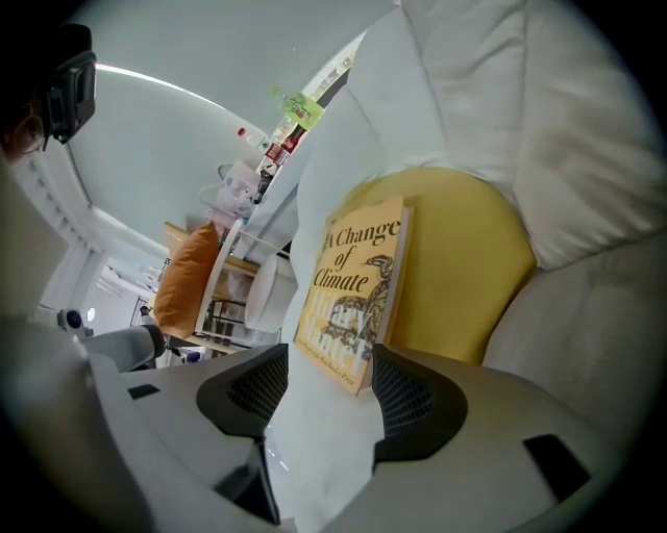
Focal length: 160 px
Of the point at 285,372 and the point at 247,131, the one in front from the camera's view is the point at 285,372.
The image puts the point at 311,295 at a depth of 26.9 cm.
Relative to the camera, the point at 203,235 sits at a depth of 47.8 cm.
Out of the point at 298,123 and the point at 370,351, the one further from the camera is the point at 298,123.
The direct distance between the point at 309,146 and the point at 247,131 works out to 26.8 cm.
